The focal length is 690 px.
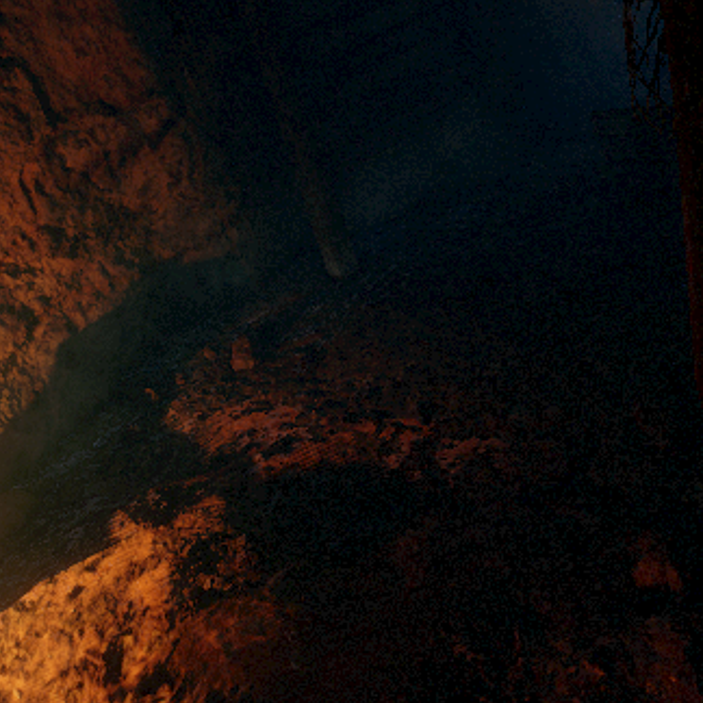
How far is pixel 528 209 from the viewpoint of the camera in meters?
6.46

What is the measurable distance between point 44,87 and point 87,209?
40.4 inches

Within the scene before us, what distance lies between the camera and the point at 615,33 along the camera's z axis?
373 inches

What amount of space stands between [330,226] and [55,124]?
8.19 ft

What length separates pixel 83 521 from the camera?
13.9 feet

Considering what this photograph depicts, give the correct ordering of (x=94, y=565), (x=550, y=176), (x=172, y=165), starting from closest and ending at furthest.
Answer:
1. (x=94, y=565)
2. (x=172, y=165)
3. (x=550, y=176)

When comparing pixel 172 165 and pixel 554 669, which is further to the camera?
pixel 172 165

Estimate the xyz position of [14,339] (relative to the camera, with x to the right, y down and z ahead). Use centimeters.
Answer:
(-262, -11, 514)

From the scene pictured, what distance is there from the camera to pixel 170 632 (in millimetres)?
3314

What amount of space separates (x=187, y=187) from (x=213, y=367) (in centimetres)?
161

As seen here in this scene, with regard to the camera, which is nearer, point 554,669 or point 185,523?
point 554,669

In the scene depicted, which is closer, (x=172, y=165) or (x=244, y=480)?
(x=244, y=480)

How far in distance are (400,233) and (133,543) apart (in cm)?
416

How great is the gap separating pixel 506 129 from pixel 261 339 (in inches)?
145

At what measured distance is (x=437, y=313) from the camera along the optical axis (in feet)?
16.9

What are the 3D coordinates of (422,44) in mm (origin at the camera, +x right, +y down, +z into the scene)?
(685, -3069, 6699)

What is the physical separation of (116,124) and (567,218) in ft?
12.6

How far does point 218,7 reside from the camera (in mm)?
5448

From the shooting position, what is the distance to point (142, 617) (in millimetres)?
3453

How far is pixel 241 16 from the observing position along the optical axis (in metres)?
5.37

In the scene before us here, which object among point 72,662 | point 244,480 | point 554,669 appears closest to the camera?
point 554,669

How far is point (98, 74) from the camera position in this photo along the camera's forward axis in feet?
16.6

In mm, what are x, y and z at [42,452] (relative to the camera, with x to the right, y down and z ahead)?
(-2377, 750, 5196)
